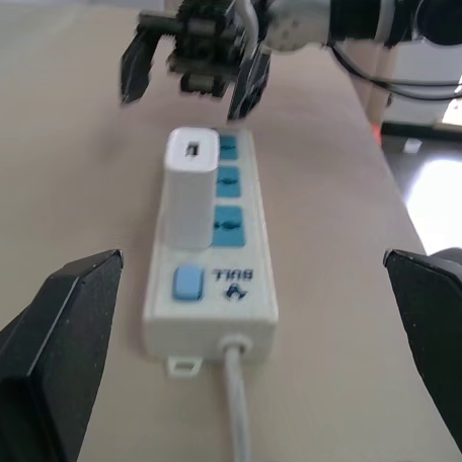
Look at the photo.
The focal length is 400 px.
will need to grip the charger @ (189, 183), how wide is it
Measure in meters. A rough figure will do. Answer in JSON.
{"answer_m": 0.02}
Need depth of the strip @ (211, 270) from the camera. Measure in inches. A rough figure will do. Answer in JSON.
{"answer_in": 7}
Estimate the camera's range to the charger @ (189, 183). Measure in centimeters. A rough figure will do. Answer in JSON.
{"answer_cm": 17}
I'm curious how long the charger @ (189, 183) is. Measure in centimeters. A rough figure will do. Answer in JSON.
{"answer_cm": 6}
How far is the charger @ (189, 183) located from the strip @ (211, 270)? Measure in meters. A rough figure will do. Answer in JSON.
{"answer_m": 0.04}
